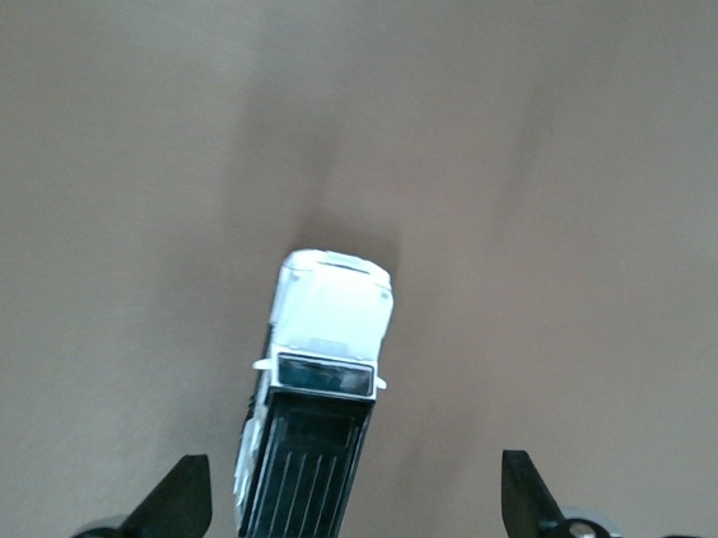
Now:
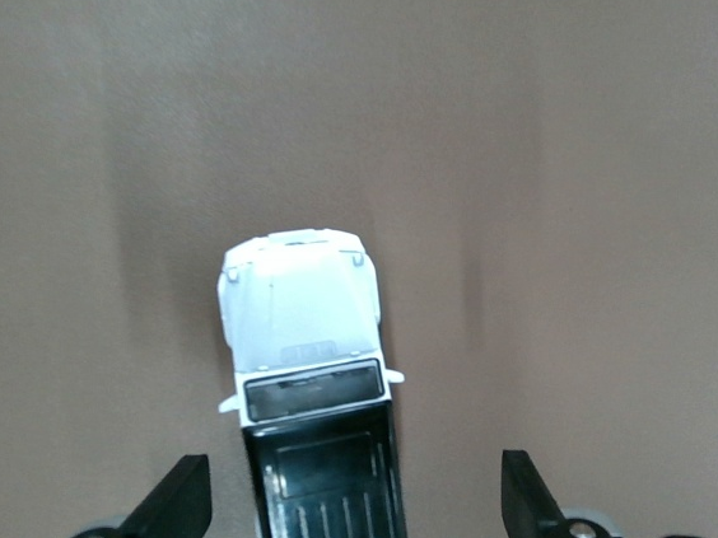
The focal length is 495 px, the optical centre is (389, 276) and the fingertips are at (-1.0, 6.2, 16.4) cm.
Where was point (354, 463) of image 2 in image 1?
[336, 434]
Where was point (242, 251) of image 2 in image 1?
[306, 257]
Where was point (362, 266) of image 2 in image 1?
[386, 299]
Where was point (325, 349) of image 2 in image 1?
[340, 348]
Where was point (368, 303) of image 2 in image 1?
[380, 326]
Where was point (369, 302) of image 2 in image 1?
[381, 325]
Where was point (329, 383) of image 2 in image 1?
[335, 373]
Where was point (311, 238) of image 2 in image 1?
[356, 265]
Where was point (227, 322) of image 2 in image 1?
[279, 304]
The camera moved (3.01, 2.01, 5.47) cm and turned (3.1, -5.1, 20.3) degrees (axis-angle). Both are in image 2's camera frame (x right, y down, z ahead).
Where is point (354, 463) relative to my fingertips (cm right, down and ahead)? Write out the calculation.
In image 1: (336, 434)
Lens distortion: small
With the camera's turn undone = (336, 434) rotated by (-3.1, 5.1, -20.3) degrees = (443, 464)
Disparity in x = 443 - 354 = 89 px
Pixels from centre = 443 - 389 = 54 px
Depth = (focal length * move right - pixels from centre * move ahead) / disparity = (495 * 3.01 - 54 * 5.47) / 89 = (1489.95 - 295.38) / 89 = 1194.57 / 89 = 13.4 cm
Right of the camera = (x - centre x) * depth / focal length = (354 - 389) * 13.4 / 495 = -0.9 cm
Down from the camera = (y - centre y) * depth / focal length = (463 - 276) * 13.4 / 495 = 5.1 cm
Offset = (right, down, depth) - fingertips = (-0.9, 5.1, 13.4) - (-1.0, 6.2, 16.4) = (0.1, -1.1, -3.0) cm
Between the fingers? maybe
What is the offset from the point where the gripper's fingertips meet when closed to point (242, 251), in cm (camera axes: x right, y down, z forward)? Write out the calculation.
In image 1: (306, 257)
Lens distortion: small
With the camera's turn undone = (306, 257) rotated by (-3.1, 5.1, -20.3) degrees = (353, 305)
Disparity in x = 353 - 242 = 111 px
Pixels from centre = 353 - 389 = -36 px
Depth = (focal length * move right - pixels from centre * move ahead) / disparity = (495 * 3.01 - (-36) * 5.47) / 111 = (1489.95 - (-196.92)) / 111 = 1686.87 / 111 = 15.2 cm
Right of the camera = (x - centre x) * depth / focal length = (242 - 389) * 15.2 / 495 = -4.5 cm
Down from the camera = (y - centre y) * depth / focal length = (251 - 276) * 15.2 / 495 = -0.8 cm
Offset = (right, down, depth) - fingertips = (-4.5, -0.8, 15.2) - (-1.0, 6.2, 16.4) = (-3.5, -7.0, -1.2) cm
Between the fingers? no
